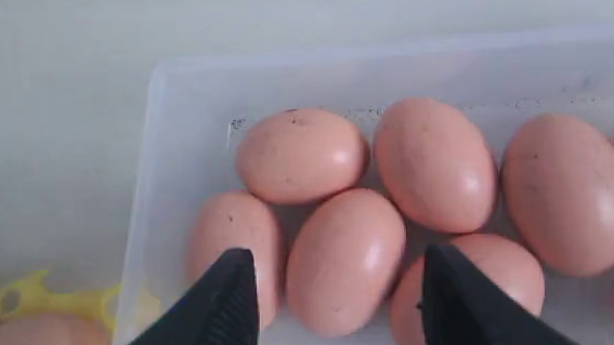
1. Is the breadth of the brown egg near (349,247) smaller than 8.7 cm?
yes
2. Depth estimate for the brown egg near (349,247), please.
around 19.5 cm
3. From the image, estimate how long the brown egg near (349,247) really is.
around 5.6 cm
